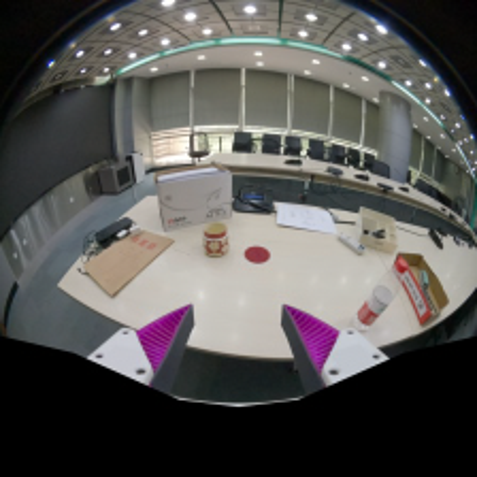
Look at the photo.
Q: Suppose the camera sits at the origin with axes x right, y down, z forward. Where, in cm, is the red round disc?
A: (6.7, 6.0, 65.6)
